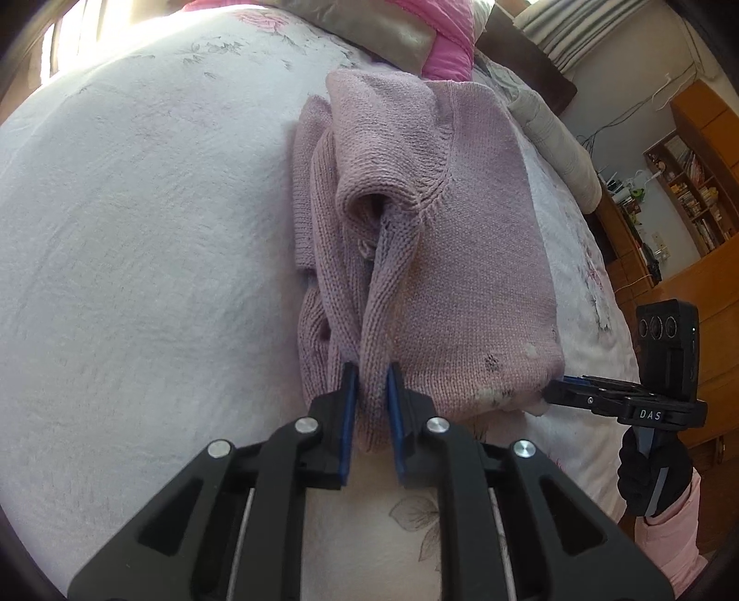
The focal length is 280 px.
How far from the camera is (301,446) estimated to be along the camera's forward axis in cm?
6.9

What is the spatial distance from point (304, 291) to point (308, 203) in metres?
0.053

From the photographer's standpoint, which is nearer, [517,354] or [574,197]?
[517,354]

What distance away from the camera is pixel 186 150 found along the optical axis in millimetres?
124

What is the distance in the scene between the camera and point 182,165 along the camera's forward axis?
12.1 centimetres

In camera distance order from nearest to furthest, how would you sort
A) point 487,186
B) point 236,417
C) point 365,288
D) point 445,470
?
point 445,470, point 236,417, point 365,288, point 487,186

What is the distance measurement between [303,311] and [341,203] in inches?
2.21

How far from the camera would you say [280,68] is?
21.7cm

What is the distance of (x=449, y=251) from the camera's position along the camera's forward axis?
0.150 meters

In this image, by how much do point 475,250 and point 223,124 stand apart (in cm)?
18.9

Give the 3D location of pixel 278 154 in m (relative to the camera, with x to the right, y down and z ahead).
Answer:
(-0.064, -0.103, 0.170)

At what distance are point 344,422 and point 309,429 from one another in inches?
0.48

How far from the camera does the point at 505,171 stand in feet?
0.645

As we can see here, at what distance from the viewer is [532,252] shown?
0.650 feet

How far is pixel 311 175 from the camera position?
5.82 inches

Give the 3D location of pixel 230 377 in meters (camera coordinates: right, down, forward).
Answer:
(-0.059, 0.032, 0.106)

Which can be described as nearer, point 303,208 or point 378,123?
point 378,123

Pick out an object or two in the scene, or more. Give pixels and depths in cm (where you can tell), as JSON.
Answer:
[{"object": "bed", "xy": [138, 222], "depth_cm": 9.8}, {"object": "grey wall", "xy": [623, 78]}, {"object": "bookshelf", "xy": [688, 203]}]
